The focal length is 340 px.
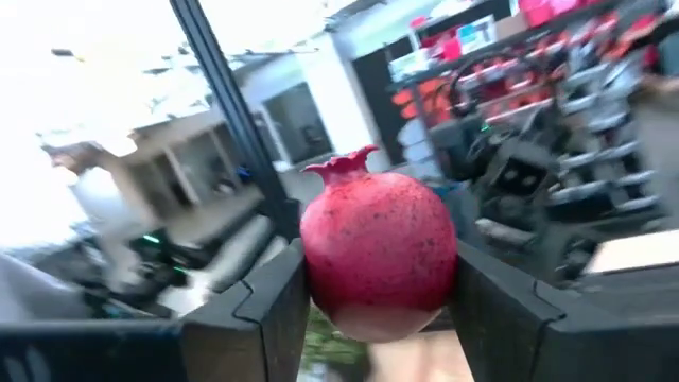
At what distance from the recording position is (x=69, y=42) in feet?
11.146

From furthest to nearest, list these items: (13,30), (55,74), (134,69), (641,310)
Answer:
1. (134,69)
2. (55,74)
3. (13,30)
4. (641,310)

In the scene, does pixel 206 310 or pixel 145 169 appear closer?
pixel 206 310

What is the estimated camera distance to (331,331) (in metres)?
0.466

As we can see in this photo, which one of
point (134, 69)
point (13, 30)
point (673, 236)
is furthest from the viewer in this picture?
point (134, 69)

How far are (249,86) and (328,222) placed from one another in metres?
5.072

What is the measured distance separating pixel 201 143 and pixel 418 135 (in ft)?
10.040

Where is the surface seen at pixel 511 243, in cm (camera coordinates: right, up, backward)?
(16.9, -5.0, -33.6)

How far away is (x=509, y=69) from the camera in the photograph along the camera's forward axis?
1.884 meters

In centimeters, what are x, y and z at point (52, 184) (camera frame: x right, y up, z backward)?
(-303.8, 8.9, -357.3)

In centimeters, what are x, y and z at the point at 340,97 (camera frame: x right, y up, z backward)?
(-0.4, 130.5, -468.2)

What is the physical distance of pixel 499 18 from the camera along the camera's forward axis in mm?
1810

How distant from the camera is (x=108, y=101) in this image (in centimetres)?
386.9

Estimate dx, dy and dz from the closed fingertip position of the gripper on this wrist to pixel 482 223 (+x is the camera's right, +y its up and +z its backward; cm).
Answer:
(13.0, -1.2, -23.0)

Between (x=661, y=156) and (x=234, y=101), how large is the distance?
297.0 centimetres

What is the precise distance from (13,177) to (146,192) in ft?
3.991

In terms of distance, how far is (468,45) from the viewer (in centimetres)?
193.5

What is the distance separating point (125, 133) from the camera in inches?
161.02

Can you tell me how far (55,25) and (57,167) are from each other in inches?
56.03

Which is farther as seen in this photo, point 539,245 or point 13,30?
point 13,30

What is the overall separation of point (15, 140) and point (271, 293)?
15.187ft

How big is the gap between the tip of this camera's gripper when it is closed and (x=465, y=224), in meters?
0.233

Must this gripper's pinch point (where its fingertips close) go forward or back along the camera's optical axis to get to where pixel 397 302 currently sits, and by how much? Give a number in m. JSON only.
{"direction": "back", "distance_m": 0.028}

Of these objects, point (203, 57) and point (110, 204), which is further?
point (110, 204)

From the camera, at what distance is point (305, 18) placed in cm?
446.5

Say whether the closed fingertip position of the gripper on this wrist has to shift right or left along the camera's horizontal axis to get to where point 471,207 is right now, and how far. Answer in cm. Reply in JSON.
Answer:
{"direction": "right", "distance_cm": 11.2}

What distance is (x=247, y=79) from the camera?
15.550 feet
